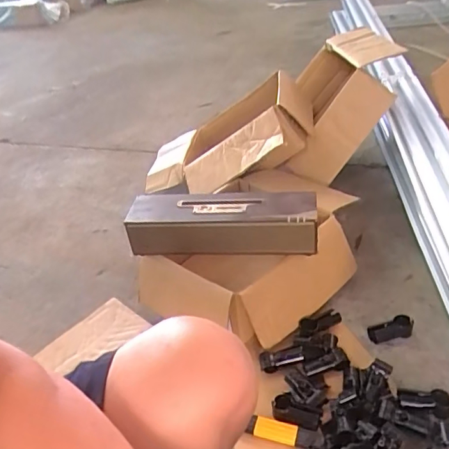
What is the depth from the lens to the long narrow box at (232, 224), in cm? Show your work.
Edges: (124, 224), (316, 222)
True span across the line of sight ≈ 38.7 cm
Apparent span = √((316 - 124)² + (224 - 222)²) = 192 px
Focal length ≈ 470 px
Depth = focal length × true span / apparent span = 470 × 38.7 / 192 = 94.7 cm
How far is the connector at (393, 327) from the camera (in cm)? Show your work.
Edges: (367, 333), (413, 323)
True span across the line of sight ≈ 9.0 cm
Apparent span = √((413 - 367)² + (333 - 323)²) = 47 px
Depth = focal length × true span / apparent span = 470 × 9.0 / 47 = 90.0 cm
